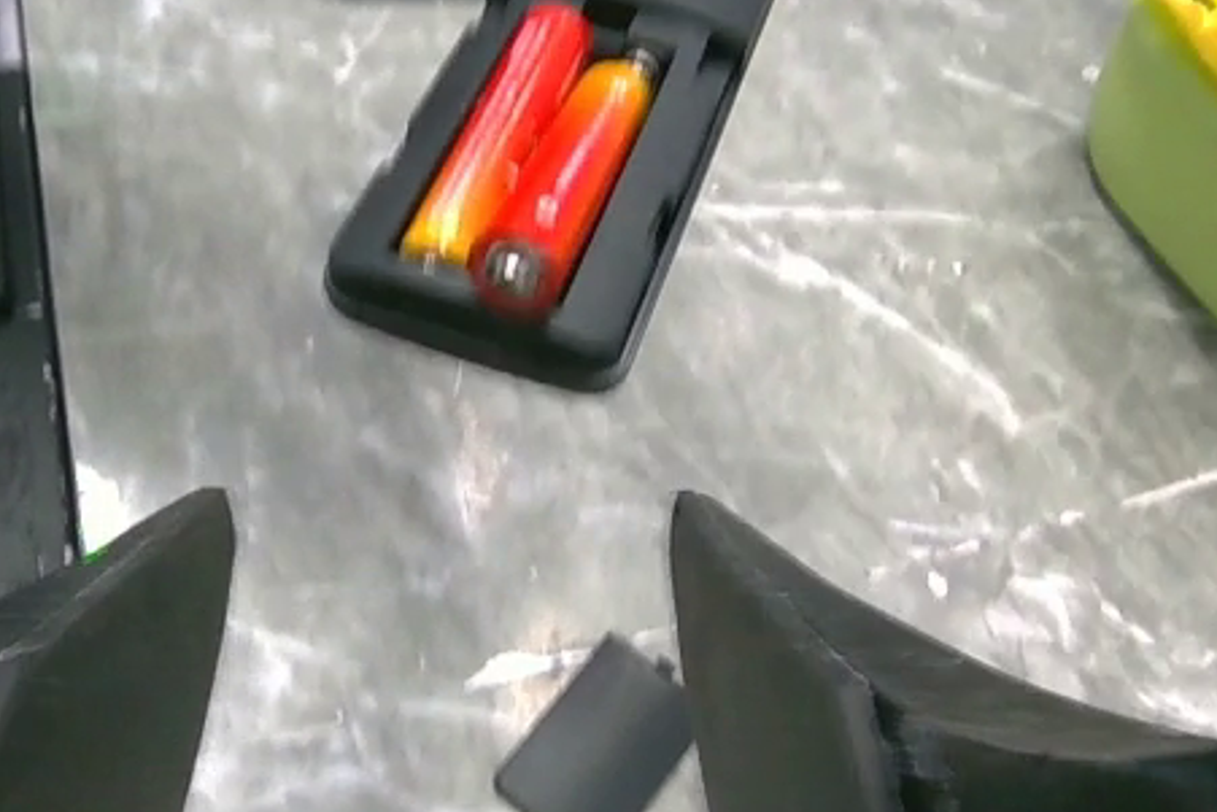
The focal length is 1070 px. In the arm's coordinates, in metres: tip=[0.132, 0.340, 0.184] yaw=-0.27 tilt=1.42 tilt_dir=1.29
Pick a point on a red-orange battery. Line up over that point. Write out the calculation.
Red-orange battery: pixel (527, 257)
Going straight down, the gripper lands at: (434, 769)
Offset right in the picture: about 0.007 m
Offset up in the picture: about 0.011 m
Picture right, in the arm's axes = (cos(yaw), sin(yaw)) = (cos(-0.27), sin(-0.27)) = (0.964, -0.267)
Picture up, in the arm's axes = (-sin(yaw), cos(yaw)) = (0.267, 0.964)
Move = offset right * picture right + offset up * picture up = 0.007 * (0.964, -0.267) + 0.011 * (0.267, 0.964) = (0.010, 0.009) m
Goal = tip + move = (0.132, 0.340) + (0.010, 0.009) = (0.142, 0.349) m
Length of the move = sqrt(0.010^2 + 0.009^2) = 0.013 m
Lined up before the move (within 0.02 m)? 0.013 < 0.02, so yes
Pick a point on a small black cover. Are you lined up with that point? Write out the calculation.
Small black cover: pixel (592, 764)
Going straight down, the gripper lands at: (434, 769)
Offset right in the picture: about 0.044 m
Offset up in the picture: about 0.002 m
Picture right, in the arm's axes = (cos(yaw), sin(yaw)) = (cos(-0.27), sin(-0.27)) = (0.964, -0.267)
Picture up, in the arm's axes = (-sin(yaw), cos(yaw)) = (0.267, 0.964)
Move = offset right * picture right + offset up * picture up = 0.044 * (0.964, -0.267) + 0.002 * (0.267, 0.964) = (0.043, -0.010) m
Goal = tip + move = (0.132, 0.340) + (0.043, -0.010) = (0.175, 0.330) m
Length of the move = sqrt(0.043^2 + (-0.010)^2) = 0.044 m
Lined up (within 0.02 m)? 0.044 >= 0.02, so no
